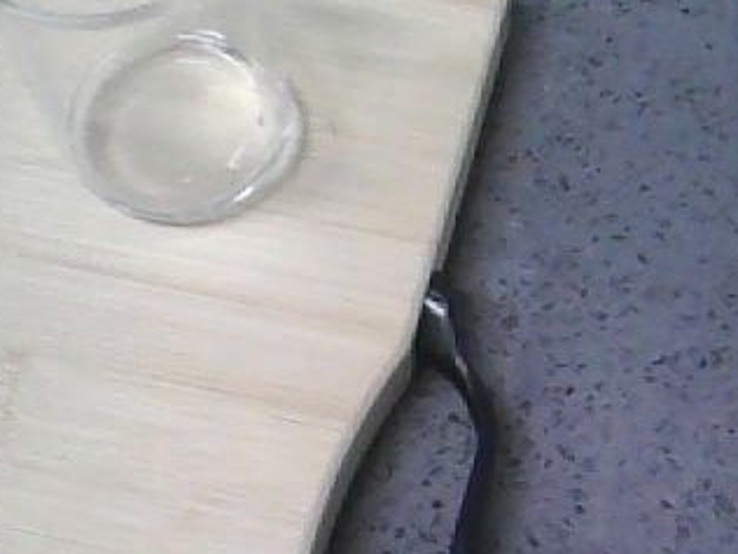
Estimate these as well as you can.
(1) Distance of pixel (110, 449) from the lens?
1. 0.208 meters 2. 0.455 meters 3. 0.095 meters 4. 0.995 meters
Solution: 1
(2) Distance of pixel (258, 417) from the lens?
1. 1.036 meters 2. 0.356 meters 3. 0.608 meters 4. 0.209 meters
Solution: 4
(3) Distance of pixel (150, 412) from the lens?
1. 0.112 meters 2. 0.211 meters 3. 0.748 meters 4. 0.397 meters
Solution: 2
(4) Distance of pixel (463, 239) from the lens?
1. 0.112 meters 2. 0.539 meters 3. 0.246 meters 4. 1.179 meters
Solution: 3
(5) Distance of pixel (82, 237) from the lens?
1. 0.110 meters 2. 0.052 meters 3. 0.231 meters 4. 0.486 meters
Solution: 3
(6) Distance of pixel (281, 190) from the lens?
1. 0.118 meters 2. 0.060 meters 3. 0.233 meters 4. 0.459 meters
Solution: 3
